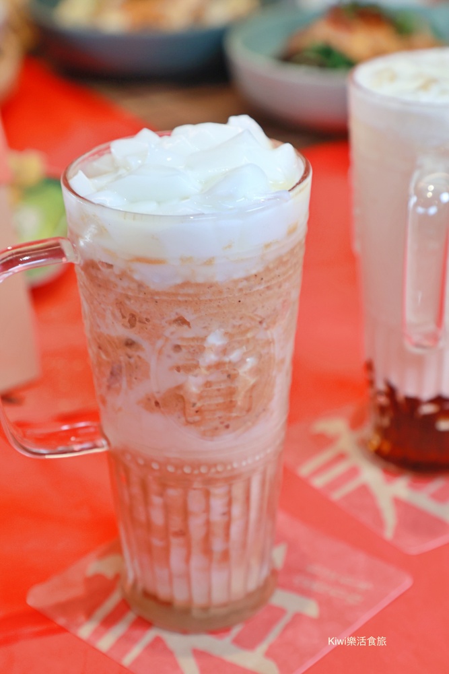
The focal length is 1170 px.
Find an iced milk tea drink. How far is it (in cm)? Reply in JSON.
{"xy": [192, 355], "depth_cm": 37.8}
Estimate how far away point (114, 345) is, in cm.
38.8
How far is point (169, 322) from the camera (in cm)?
37.2
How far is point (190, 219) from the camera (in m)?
0.351
